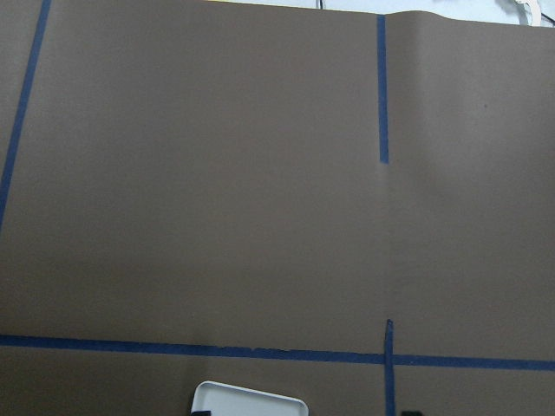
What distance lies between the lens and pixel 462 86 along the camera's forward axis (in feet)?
1.549

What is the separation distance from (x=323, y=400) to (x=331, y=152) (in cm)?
25.3

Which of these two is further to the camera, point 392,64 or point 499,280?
point 392,64

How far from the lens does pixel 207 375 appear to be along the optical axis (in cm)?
38.6

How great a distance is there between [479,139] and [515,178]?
2.30 inches

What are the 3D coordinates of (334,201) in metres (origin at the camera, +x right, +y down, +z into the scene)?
(0.060, -0.010, 0.432)

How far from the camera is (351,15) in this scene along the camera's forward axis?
1.605 feet

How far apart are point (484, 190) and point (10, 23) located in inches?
22.63

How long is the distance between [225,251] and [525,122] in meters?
0.373

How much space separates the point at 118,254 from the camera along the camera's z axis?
0.410 m

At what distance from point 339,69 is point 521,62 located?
0.729ft

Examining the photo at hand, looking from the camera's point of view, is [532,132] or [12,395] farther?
[532,132]

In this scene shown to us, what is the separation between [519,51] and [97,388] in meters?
0.596

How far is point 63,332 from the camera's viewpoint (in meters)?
0.390

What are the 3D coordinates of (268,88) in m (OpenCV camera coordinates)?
(-0.011, -0.139, 0.461)

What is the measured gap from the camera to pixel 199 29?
0.476 meters

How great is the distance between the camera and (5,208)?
1.366ft

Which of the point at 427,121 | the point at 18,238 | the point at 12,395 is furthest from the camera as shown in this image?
the point at 427,121

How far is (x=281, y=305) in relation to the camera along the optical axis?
404 millimetres

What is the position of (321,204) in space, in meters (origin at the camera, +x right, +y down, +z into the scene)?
(0.046, -0.006, 0.431)

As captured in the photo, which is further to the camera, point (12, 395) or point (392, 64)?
point (392, 64)

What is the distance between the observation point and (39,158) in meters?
0.431

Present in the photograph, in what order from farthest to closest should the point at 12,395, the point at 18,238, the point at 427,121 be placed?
the point at 427,121 > the point at 18,238 > the point at 12,395
